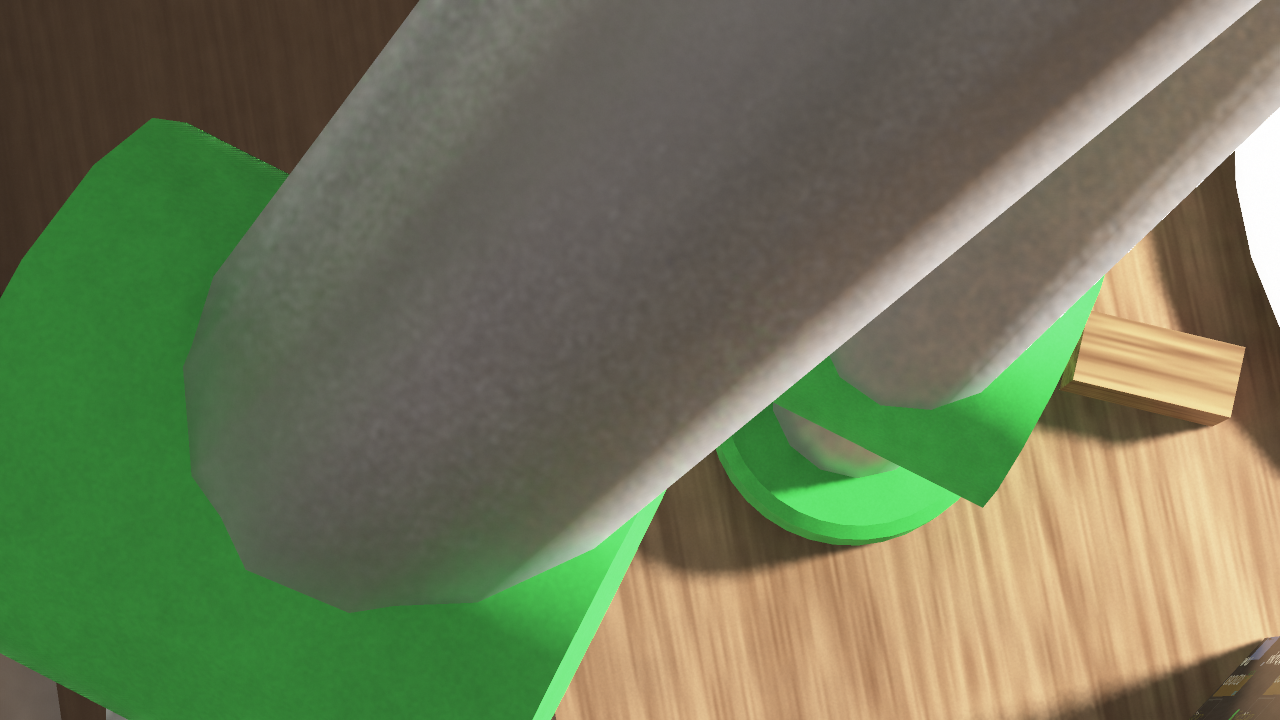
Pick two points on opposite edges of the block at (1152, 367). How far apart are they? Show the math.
Actual span ≈ 2.6 cm
Endpoints: (1143, 409), (1162, 328)
Apparent span = √((1162 - 1143)² + (409 - 328)²) = 83 px
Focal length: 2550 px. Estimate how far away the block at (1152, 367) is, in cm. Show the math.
Depth = focal length · actual span / apparent span = 2550 · 2.6 / 83 = 79.9 cm
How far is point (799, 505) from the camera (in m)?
0.775
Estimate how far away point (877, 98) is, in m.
0.196
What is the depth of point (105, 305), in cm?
28.4
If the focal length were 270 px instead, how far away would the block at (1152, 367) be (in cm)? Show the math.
Depth = focal length · actual span / apparent span = 270 · 2.6 / 83 = 8.5 cm
